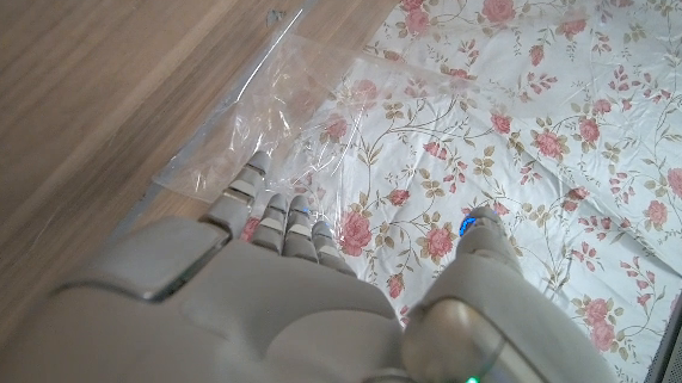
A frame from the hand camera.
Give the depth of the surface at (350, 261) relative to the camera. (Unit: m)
0.540
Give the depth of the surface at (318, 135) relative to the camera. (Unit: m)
0.558
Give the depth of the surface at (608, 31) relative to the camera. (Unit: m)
0.655
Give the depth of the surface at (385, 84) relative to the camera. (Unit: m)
0.586
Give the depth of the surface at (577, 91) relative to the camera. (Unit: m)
0.631
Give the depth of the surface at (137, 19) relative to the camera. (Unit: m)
0.141
